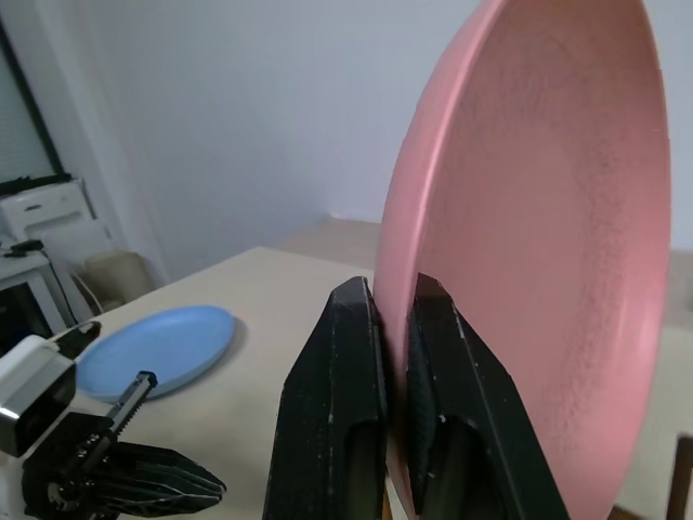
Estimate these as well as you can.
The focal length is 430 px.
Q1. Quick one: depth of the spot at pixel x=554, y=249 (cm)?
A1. 16.1 centimeters, roughly.

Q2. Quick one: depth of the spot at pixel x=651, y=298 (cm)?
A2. 18.7 centimeters, roughly.

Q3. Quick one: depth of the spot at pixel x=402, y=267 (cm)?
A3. 7.1 centimeters, roughly.

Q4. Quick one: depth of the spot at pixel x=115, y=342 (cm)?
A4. 57.1 centimeters, roughly.

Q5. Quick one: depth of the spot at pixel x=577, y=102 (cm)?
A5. 15.0 centimeters, roughly.

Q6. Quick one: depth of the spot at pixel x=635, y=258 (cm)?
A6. 18.7 centimeters, roughly.

